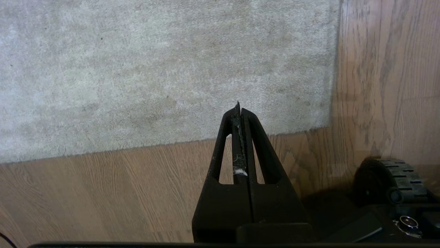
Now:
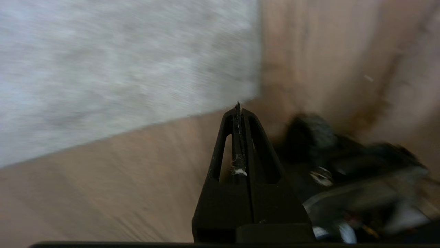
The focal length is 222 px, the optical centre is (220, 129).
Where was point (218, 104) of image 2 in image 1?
[282, 128]
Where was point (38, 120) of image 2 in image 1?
[121, 116]
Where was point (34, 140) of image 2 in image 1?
[114, 133]
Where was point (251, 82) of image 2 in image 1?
[320, 109]
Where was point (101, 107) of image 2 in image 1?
[174, 113]
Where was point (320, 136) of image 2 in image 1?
[403, 181]
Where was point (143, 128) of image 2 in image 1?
[205, 141]
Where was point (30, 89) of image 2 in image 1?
[124, 88]
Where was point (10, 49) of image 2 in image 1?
[121, 54]
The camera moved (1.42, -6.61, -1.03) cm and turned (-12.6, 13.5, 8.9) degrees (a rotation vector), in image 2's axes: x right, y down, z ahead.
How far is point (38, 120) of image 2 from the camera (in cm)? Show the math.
In image 1: (121, 116)
Lens distortion: small
Without the rotation = (121, 116) rotated by (12.6, -13.5, -8.9) degrees = (39, 83)
Parallax in y = 83 - 120 = -37 px
Pixels from centre = 83 - 129 = -46 px
Depth = (focal length * move down - pixels from centre * move ahead) / parallax = (222 * (-6.61) - (-46) * (-1.03)) / (-37) = (-1467.42 - 47.38) / (-37) = -1514.8 / (-37) = 40.9 cm
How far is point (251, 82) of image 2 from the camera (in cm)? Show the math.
In image 1: (320, 109)
Lens distortion: small
Without the rotation = (320, 109) rotated by (12.6, -13.5, -8.9) degrees = (258, 50)
Parallax in y = 50 - 82 = -32 px
Pixels from centre = 50 - 129 = -79 px
Depth = (focal length * move down - pixels from centre * move ahead) / parallax = (222 * (-6.61) - (-79) * (-1.03)) / (-32) = (-1467.42 - 81.37) / (-32) = -1548.79 / (-32) = 48.4 cm
